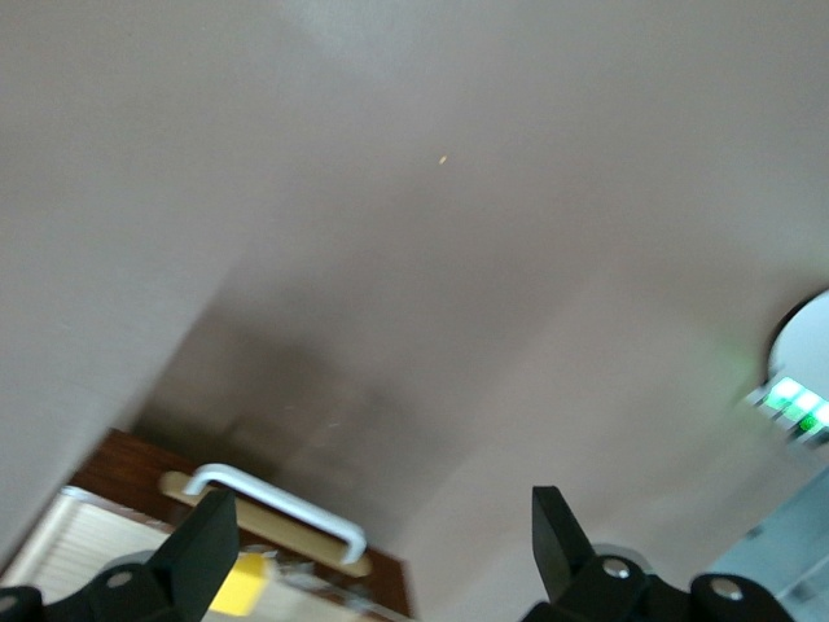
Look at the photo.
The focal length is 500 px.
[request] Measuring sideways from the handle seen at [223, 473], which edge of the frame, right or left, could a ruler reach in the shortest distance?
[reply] left
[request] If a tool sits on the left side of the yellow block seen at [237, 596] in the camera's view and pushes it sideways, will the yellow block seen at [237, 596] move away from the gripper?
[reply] no
